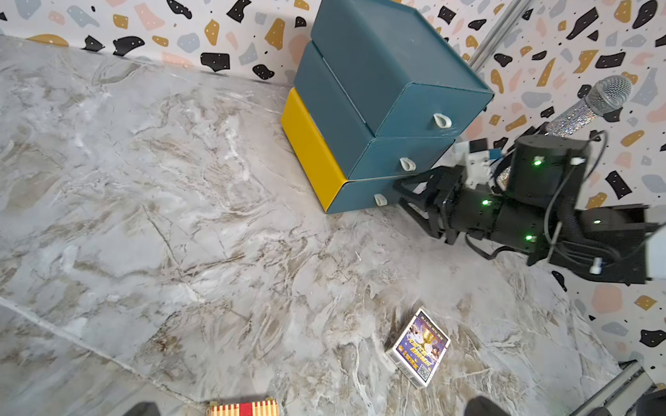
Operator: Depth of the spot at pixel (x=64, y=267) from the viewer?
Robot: roughly 0.295 m
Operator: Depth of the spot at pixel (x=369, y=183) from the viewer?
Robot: roughly 0.471 m
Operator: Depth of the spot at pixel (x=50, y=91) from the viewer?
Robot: roughly 0.406 m
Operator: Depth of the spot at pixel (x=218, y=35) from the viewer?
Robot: roughly 0.564 m
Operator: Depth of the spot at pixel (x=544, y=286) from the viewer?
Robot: roughly 0.663 m
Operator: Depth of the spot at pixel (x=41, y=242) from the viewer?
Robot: roughly 0.299 m
